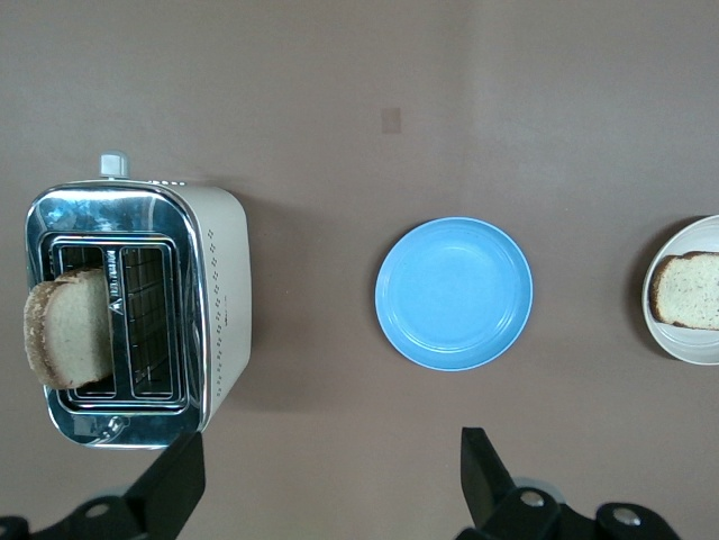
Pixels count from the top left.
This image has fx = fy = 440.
Input: in camera coordinates (x forward, y right, z up), what is the position of the toaster? use centimeters.
Output: (36.9, -16.5, 2.8)
Input: Give the position of the bread slice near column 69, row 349 in the camera frame (x forward, y right, z up), in centimeters.
Output: (36.2, -24.7, -6.2)
